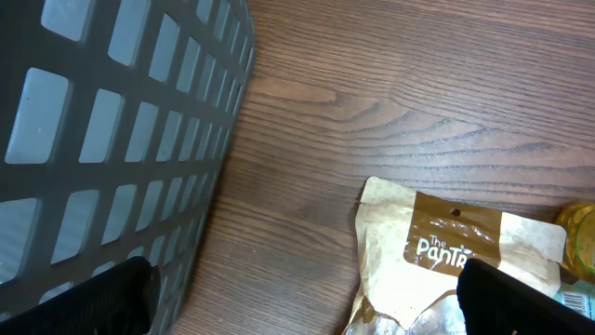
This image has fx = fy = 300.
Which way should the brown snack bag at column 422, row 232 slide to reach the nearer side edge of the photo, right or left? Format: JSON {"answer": "right"}
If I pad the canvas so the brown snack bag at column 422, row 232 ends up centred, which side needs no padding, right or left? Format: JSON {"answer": "left"}
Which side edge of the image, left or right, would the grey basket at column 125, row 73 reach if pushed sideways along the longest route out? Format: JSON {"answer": "right"}
